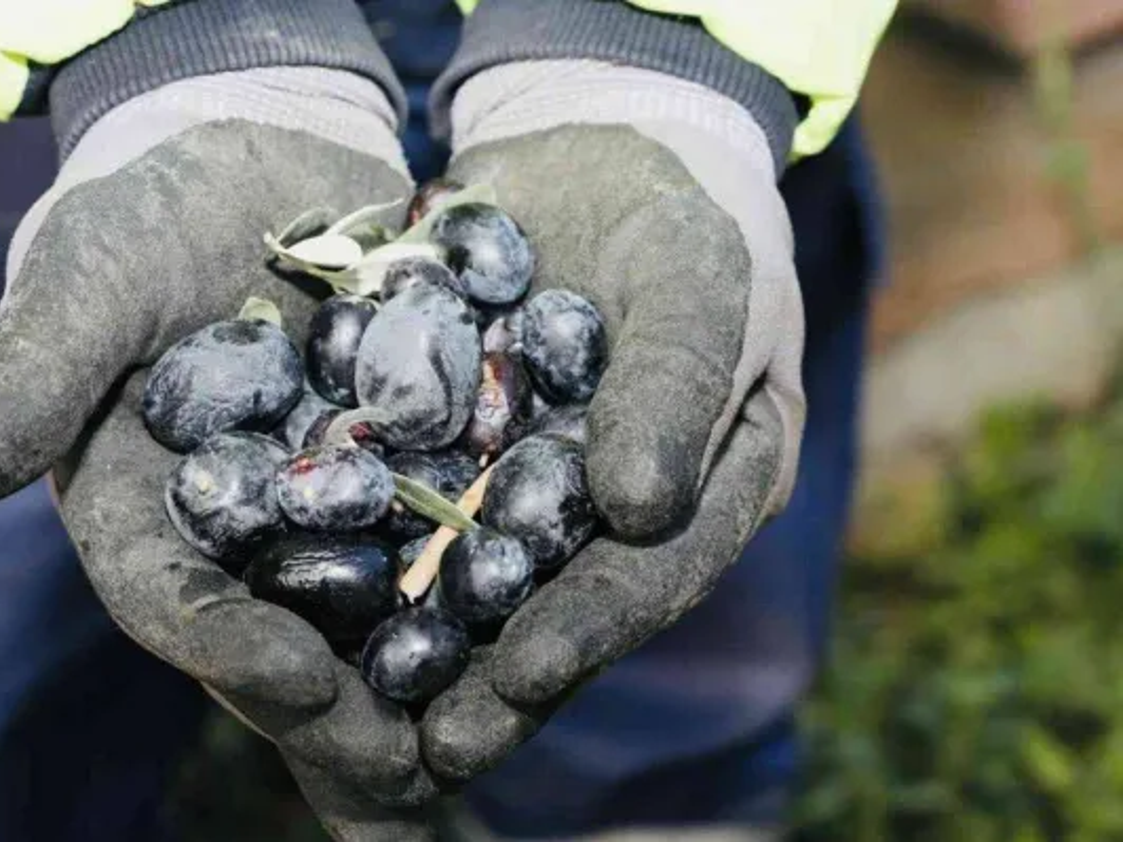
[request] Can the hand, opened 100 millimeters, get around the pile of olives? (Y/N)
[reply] Y
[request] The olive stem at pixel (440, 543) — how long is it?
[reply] about 28 millimeters
